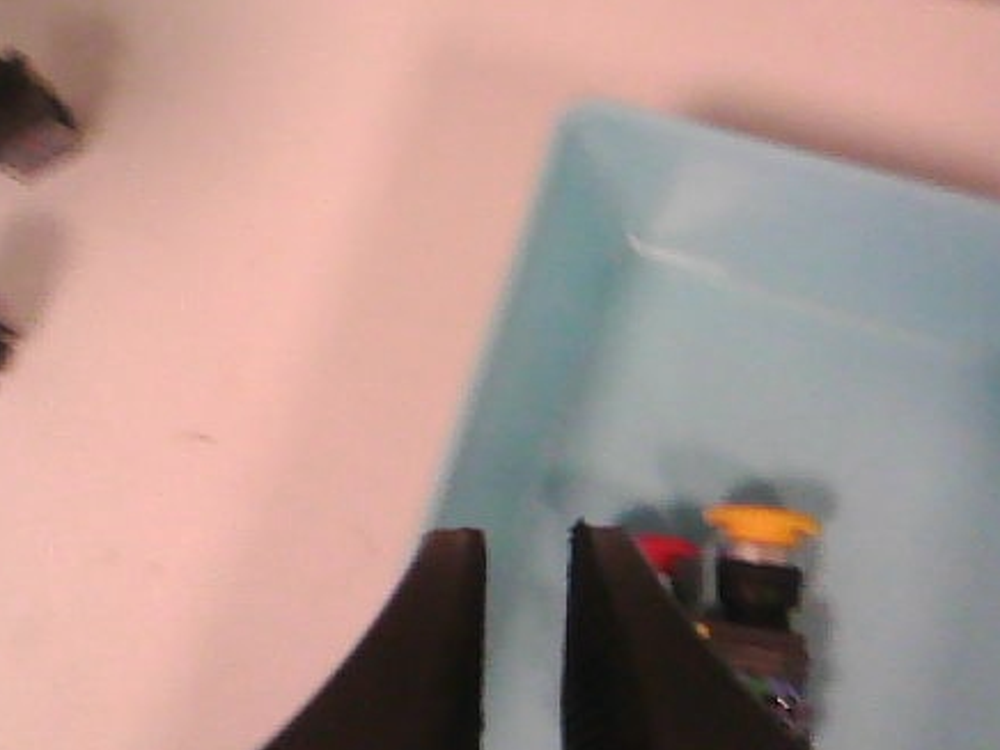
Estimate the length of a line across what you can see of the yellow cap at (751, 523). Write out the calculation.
Actual size ≈ 3.7 cm
Edge pixels: (704, 518), (818, 532)
Size in the image = √((818 - 704)² + (532 - 518)²) = 115 px
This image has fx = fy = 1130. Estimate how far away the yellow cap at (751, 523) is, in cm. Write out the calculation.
Distance = focal length × actual size / size in the image = 1130 × 3.7 / 115 = 36.4 cm
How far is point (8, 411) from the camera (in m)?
0.48
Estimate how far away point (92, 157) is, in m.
0.51
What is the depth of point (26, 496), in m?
0.47
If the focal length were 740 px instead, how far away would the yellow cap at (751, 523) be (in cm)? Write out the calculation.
Distance = focal length × actual size / size in the image = 740 × 3.7 / 115 = 23.8 cm
